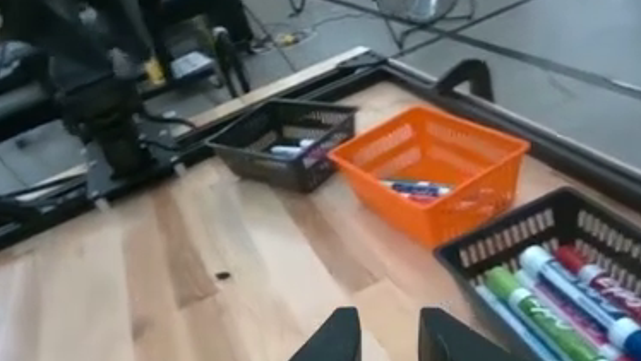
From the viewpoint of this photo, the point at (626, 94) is 230.2 cm away.
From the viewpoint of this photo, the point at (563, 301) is 33.5 cm away.
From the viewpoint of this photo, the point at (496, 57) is 298.8 cm away.
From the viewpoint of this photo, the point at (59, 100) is 65.6 cm away.
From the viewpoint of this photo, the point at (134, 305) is 51.1 cm away.
